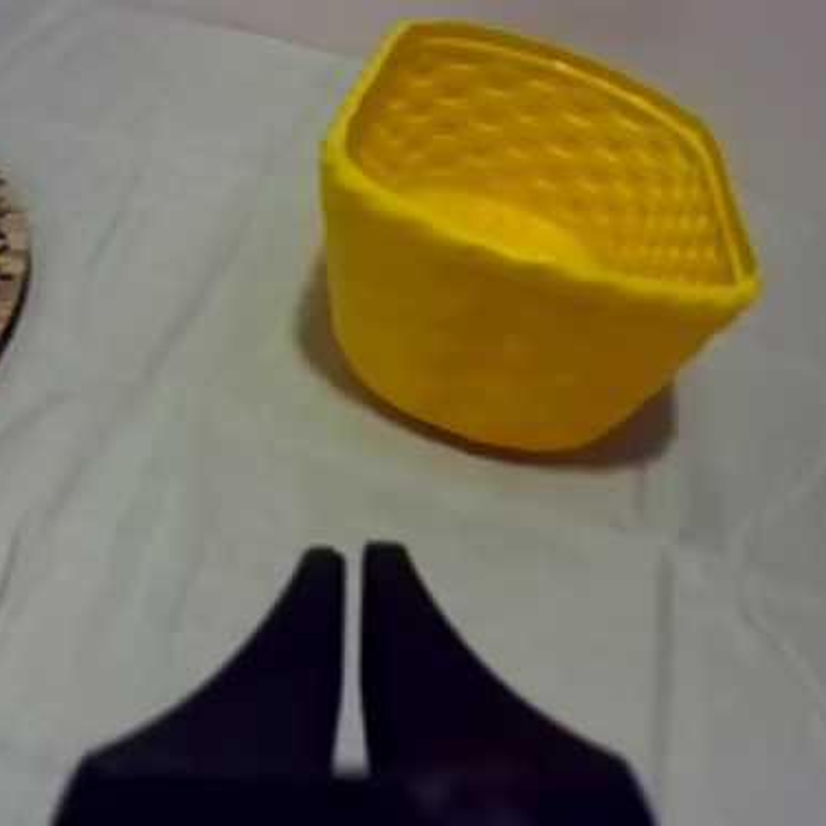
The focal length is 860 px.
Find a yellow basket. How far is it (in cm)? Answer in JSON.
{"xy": [543, 264], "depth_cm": 27.5}
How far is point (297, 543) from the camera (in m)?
0.31
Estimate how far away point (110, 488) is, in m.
0.31
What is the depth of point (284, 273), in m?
0.41
